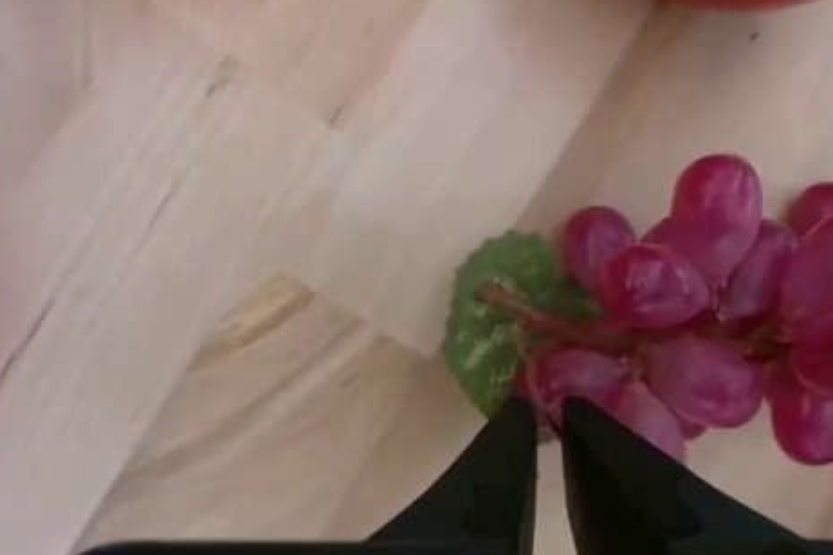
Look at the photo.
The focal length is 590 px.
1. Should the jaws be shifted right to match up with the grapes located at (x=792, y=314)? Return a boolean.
true
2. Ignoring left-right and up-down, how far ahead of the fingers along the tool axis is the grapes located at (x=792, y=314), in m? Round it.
around 0.01 m
